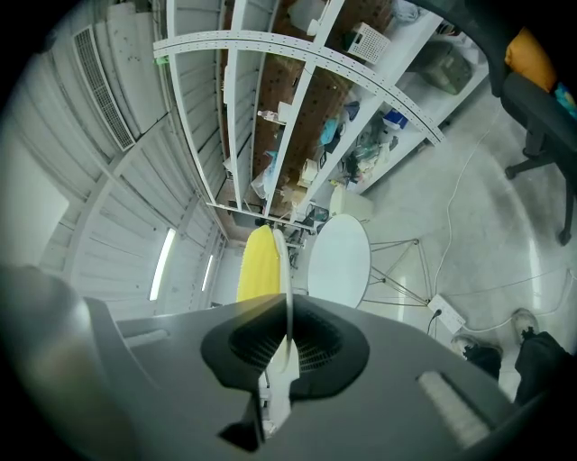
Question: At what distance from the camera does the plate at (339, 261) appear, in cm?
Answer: 54.7 centimeters

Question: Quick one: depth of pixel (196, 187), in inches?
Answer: 92.5 inches

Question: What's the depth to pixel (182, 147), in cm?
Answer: 146.8 centimeters

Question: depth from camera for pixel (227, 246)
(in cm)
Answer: 529.7 centimeters

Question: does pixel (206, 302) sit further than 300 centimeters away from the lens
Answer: yes

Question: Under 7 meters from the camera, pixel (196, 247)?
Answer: yes

